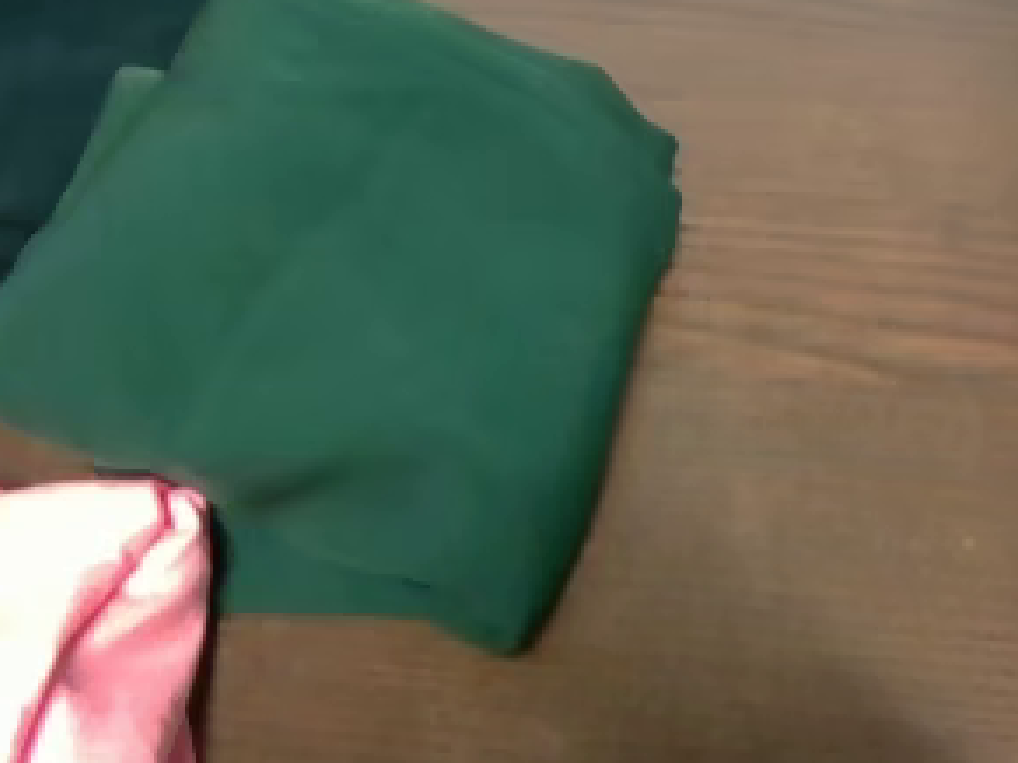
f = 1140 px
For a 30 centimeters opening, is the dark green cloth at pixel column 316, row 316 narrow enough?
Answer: Yep.
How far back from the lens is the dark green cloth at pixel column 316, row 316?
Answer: Around 23.8 centimeters.
